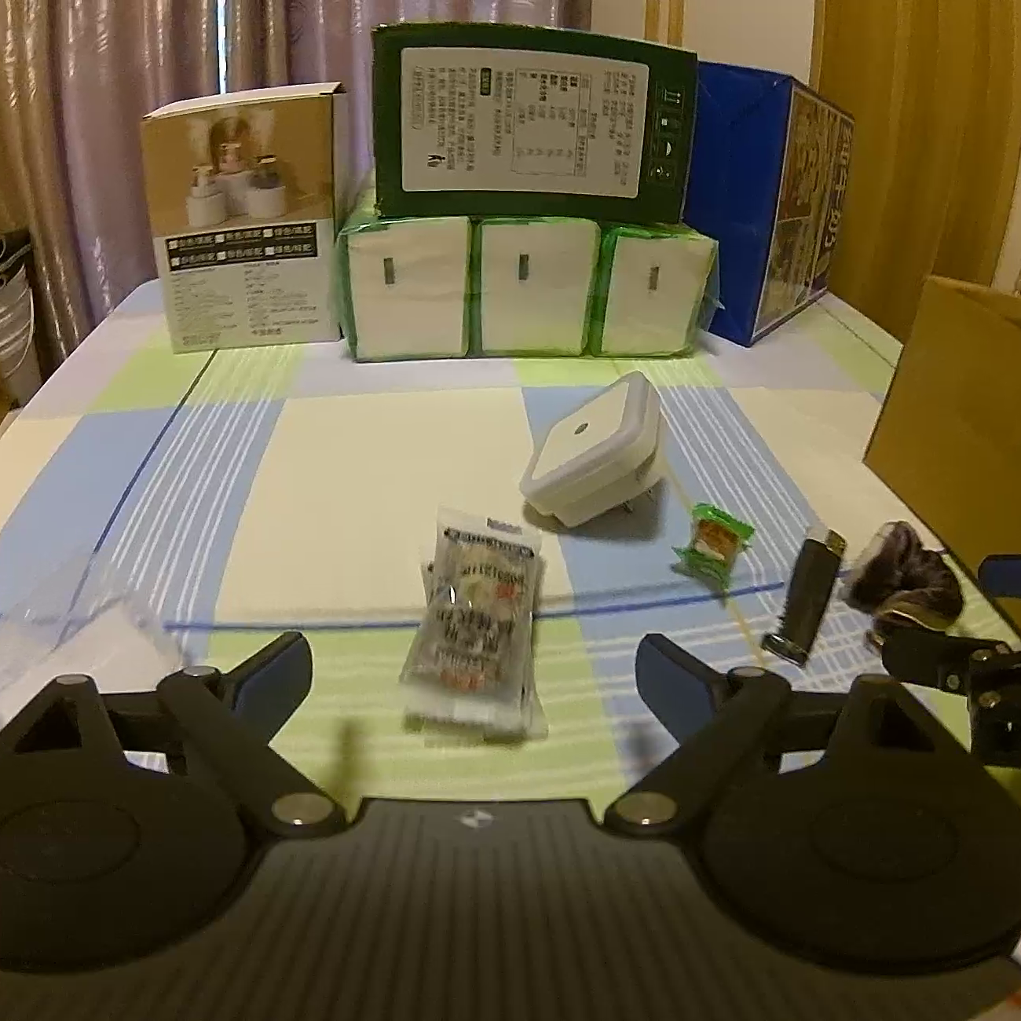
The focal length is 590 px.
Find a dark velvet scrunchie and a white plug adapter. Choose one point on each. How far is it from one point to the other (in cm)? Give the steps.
Dark velvet scrunchie: at (904, 586), depth ≈ 20.3 cm
White plug adapter: at (598, 464), depth ≈ 22.9 cm
Difference in the image plane ≈ 14.7 cm
Depth difference = 22.9 − 20.3 = 2.6 cm
Total distance = √(difference in the image plane² + depth difference²) = √(14.7² + 2.6²) = 14.9 cm
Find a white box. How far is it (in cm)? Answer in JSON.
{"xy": [248, 236], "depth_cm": 34.5}
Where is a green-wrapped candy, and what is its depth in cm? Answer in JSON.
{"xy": [713, 543], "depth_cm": 24.0}
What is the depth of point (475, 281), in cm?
35.5
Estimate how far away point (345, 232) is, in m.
0.324
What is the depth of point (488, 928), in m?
0.044
